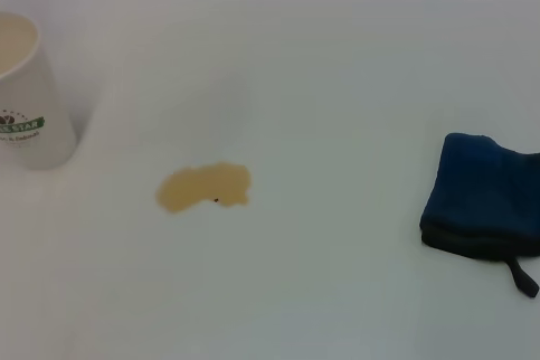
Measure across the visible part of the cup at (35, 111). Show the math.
True span ≈ 13.0 cm
Endpoints: (35, 25), (35, 169)
Span in pixels = 169 − 25 = 144 px
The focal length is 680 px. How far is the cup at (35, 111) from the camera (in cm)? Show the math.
Depth = focal length × true span ÷ span in pixels = 680 × 13.0 ÷ 144 = 61.4 cm
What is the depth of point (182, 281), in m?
0.547
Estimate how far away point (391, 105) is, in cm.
64.1
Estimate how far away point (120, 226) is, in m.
0.580
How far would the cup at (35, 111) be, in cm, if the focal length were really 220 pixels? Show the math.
Depth = focal length × true span ÷ span in pixels = 220 × 13.0 ÷ 144 = 19.9 cm
